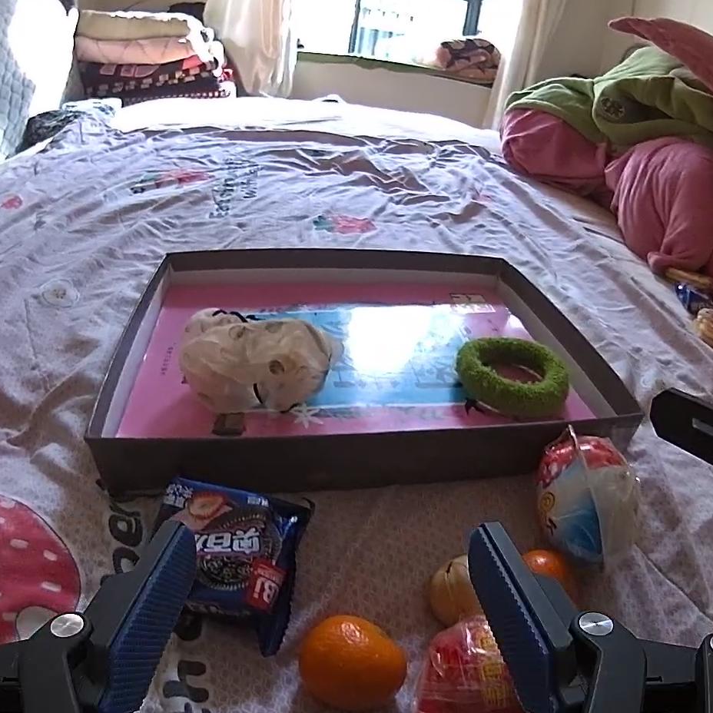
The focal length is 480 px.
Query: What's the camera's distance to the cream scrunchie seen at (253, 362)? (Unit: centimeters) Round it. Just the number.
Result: 22
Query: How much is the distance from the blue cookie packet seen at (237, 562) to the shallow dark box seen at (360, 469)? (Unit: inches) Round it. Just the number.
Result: 3
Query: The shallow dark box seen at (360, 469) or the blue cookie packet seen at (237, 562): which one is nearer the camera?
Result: blue cookie packet
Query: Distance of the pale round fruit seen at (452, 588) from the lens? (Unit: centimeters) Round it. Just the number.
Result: 18
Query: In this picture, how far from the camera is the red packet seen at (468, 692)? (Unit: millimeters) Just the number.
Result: 128
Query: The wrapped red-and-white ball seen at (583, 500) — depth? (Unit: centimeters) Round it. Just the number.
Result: 18
